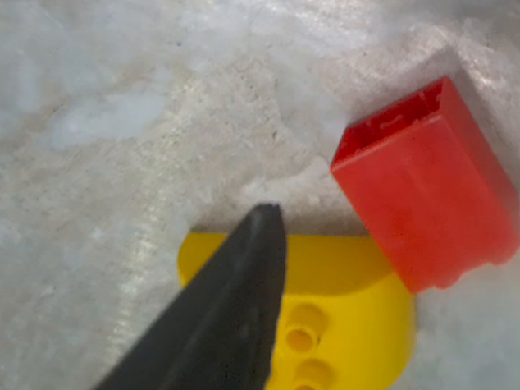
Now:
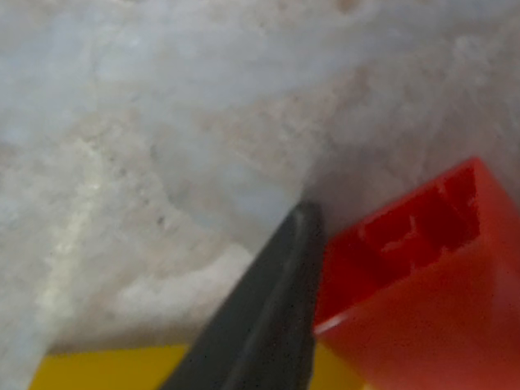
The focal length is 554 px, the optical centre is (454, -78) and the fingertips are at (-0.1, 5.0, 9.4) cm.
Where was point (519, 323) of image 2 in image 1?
[471, 196]
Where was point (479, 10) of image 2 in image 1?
[478, 0]
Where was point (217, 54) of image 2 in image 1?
[320, 20]
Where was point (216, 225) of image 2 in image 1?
[308, 141]
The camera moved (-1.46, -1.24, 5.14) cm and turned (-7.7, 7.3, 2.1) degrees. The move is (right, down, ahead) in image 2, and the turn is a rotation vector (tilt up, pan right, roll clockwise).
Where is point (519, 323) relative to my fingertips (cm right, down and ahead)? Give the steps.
Same point in image 1: (471, 196)
Lens distortion: small
Corrected for the turn = (471, 196) rotated by (7.7, -7.3, -2.1) degrees = (409, 110)
Disparity in y = 110 - 323 = -213 px
Pixels from centre = 110 - (-78) = 188 px
Depth = (focal length * move down - pixels from centre * move ahead) / disparity = (554 * (-1.24) - 188 * 5.14) / (-213) = (-686.96 - 966.32) / (-213) = -1653.28 / (-213) = 7.8 cm
Right of the camera ~ 0.9 cm
Down from the camera ~ 5.3 cm
From the fingertips = (right, down, depth) - fingertips = (0.9, 5.3, 7.8) - (-0.1, 5.0, 9.4) = (1.0, 0.3, -1.6) cm
Between the fingers? yes
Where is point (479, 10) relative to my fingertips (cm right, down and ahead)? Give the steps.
Same point in image 1: (478, 0)
Lens distortion: small
Corrected for the turn = (478, 0) rotated by (7.7, -7.3, -2.1) degrees = (409, -75)
Disparity in y = -75 - 10 = -85 px
Pixels from centre = -75 - (-78) = 3 px
Depth = (focal length * move down - pixels from centre * move ahead) / disparity = (554 * (-1.24) - 3 * 5.14) / (-85) = (-686.96 - 15.42) / (-85) = -702.38 / (-85) = 8.3 cm
Right of the camera = (x - centre x) * depth / focal length = (479 - 454) * 8.3 / 554 = 0.4 cm
Down from the camera = (y - centre y) * depth / focal length = (10 - (-78)) * 8.3 / 554 = 1.3 cm
From the fingertips = (right, down, depth) - fingertips = (0.4, 1.3, 8.3) - (-0.1, 5.0, 9.4) = (0.5, -3.7, -1.1) cm
Between the fingers? no
